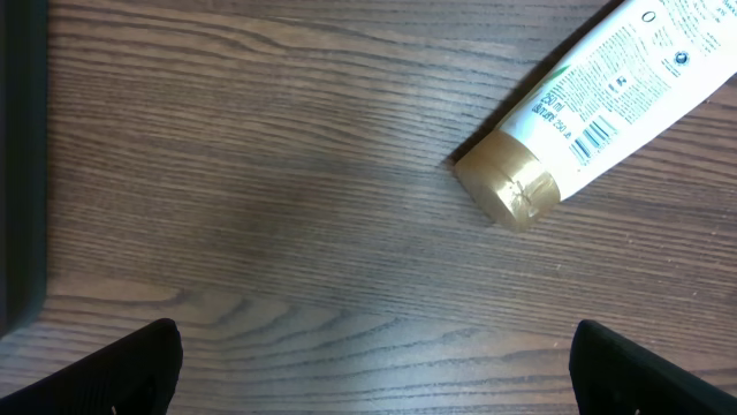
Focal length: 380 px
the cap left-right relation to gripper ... right
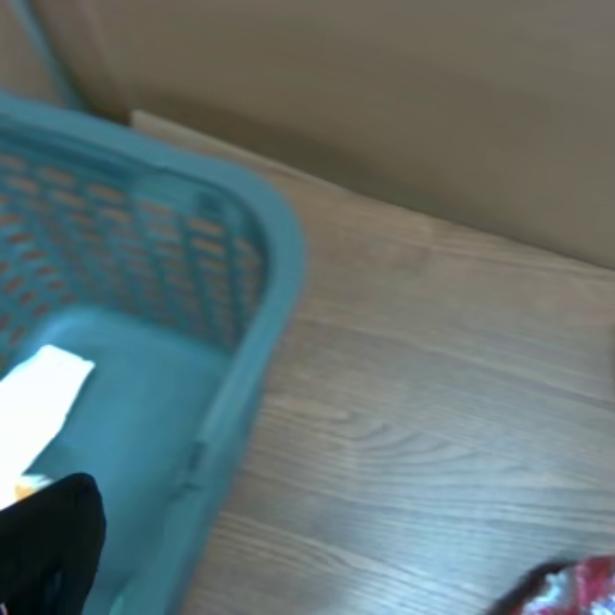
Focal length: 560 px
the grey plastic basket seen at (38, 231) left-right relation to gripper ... left
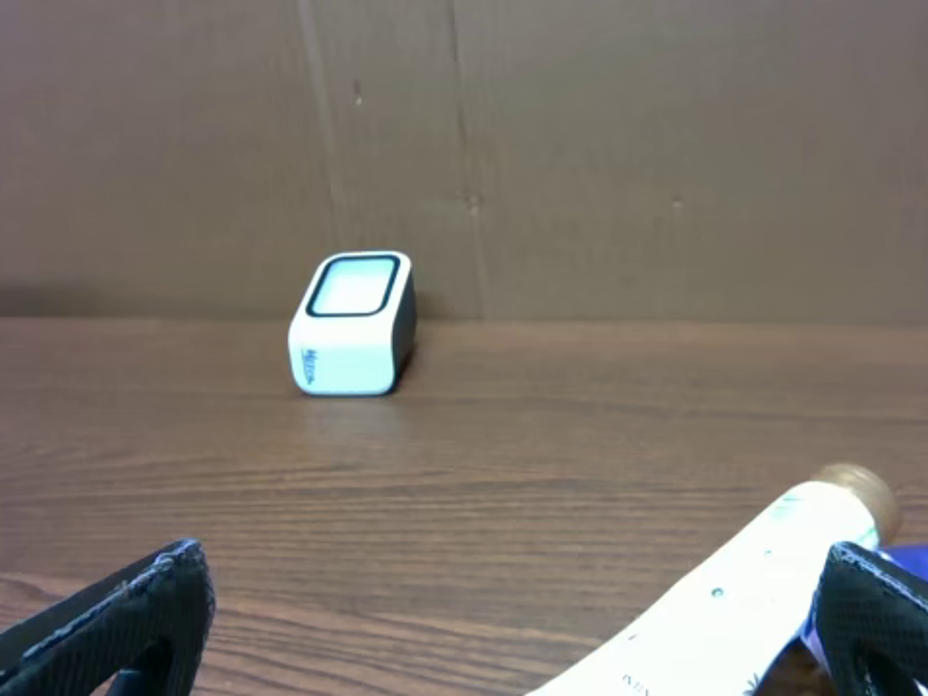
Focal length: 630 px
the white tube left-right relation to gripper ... right
